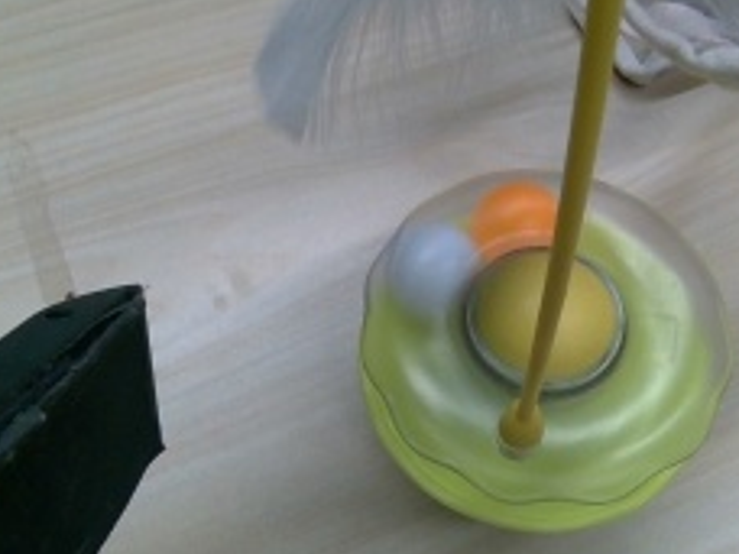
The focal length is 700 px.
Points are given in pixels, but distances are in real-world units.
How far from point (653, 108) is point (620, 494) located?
15.6cm

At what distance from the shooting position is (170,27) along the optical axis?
0.266 metres

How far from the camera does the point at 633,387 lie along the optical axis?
0.494 feet

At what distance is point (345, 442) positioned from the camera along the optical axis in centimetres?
20.7

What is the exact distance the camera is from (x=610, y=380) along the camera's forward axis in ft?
0.497

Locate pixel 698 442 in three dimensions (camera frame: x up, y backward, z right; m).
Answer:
(-0.036, -0.148, 0.072)

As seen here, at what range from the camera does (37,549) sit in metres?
0.069

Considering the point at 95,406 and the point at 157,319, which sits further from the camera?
the point at 157,319

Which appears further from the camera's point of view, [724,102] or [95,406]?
[724,102]

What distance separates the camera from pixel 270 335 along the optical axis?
8.65 inches

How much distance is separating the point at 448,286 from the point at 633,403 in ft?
0.161

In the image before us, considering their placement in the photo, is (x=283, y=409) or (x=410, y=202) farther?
(x=410, y=202)

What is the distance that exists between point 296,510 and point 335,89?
144 millimetres

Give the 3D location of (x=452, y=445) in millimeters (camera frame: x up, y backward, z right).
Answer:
(-37, -155, 19)

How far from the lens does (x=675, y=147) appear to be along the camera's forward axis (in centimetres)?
24.2

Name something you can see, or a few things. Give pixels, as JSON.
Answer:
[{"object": "yellow toy", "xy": [546, 374]}]

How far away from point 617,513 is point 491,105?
15.2cm

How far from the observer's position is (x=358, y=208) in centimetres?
23.5
